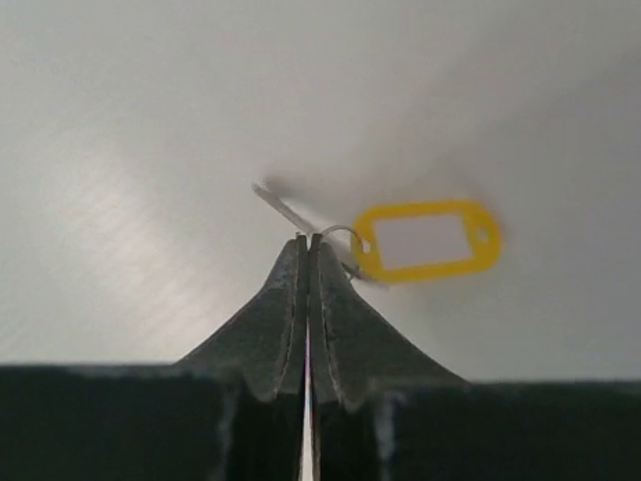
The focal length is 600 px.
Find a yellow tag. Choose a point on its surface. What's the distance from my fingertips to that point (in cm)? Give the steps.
Where the fingertips would meet: at (308, 253), depth: about 14.9 cm
Yellow tag: at (433, 239), depth: about 18.3 cm
Forward = object depth - fingertip depth = 18.3 - 14.9 = 3.4 cm
Right of the fingertips: about 3.8 cm
Down from the fingertips: about 0.0 cm
Straight-line distance = sqrt(forward^2 + right^2 + down^2) = sqrt(3.4^2 + 3.8^2 + 0.0^2) = 5.1 cm
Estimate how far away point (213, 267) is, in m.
0.197
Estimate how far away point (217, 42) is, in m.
0.199
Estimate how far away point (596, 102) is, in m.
0.176
